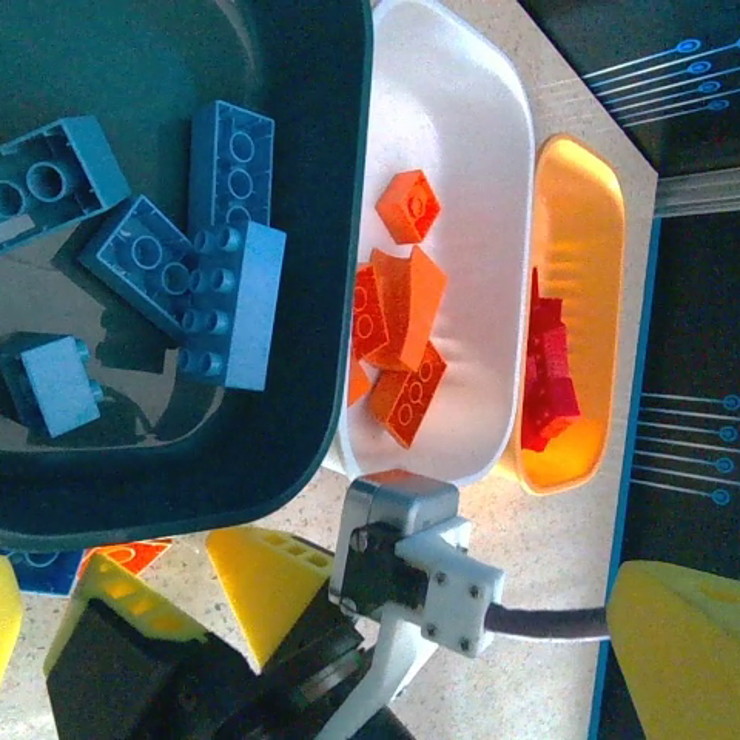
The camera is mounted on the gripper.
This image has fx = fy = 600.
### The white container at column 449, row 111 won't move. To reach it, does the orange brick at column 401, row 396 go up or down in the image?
up

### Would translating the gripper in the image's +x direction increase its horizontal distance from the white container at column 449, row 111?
no

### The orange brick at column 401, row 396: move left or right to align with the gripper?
left

